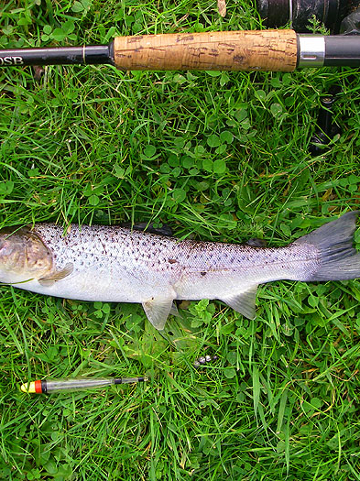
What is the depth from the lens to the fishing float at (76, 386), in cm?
54.1
